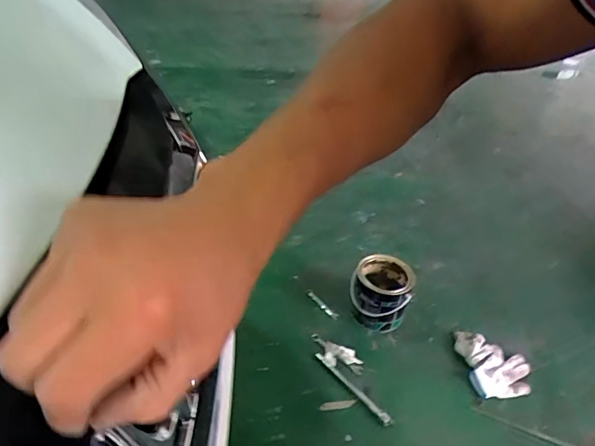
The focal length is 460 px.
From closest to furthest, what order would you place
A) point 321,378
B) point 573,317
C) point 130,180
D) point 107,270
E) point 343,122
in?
point 107,270 < point 343,122 < point 130,180 < point 321,378 < point 573,317

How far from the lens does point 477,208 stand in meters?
2.064

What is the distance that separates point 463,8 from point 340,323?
1.133 m

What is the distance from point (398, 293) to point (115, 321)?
1.155 metres

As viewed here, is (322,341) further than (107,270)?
Yes

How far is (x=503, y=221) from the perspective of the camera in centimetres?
211.4

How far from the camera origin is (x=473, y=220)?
200.1 cm

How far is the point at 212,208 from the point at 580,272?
6.368ft

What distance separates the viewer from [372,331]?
1.320 metres

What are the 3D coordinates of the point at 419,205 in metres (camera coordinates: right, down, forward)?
(0.502, -0.072, 1.898)

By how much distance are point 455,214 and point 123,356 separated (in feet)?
6.342

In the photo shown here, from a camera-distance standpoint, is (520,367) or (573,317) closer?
(520,367)

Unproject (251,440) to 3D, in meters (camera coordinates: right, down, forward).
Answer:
(-0.104, 0.487, 1.035)

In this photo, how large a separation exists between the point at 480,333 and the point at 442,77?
117.4 cm

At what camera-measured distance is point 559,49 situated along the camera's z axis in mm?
277

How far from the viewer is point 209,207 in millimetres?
234

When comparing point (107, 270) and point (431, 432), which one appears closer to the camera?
point (107, 270)

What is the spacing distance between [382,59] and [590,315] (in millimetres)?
1545

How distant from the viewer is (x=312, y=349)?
125.6 centimetres

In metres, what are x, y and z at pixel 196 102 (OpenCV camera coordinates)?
(-0.511, -0.610, 2.341)

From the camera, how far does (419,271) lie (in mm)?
1585

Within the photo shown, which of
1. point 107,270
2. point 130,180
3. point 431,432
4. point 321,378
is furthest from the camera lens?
point 321,378

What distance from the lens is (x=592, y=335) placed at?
4.553 feet
